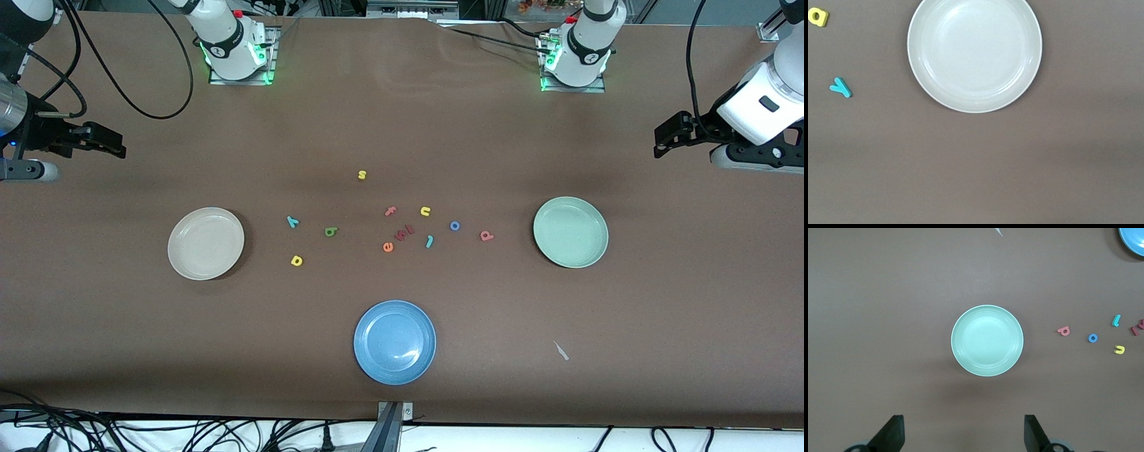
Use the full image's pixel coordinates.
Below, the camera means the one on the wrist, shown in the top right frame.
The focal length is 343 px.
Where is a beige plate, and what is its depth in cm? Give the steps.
Pixel: (975, 45)
Edges: (907, 45), (1042, 45)
Apparent span = 1042 - 907 = 135 px
Actual span ≈ 19.9 cm
Depth = focal length * actual span / apparent span = 343 * 19.9 / 135 = 50.6 cm
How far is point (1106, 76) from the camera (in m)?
0.538
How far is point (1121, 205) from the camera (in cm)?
60.1
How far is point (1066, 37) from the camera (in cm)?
52.2
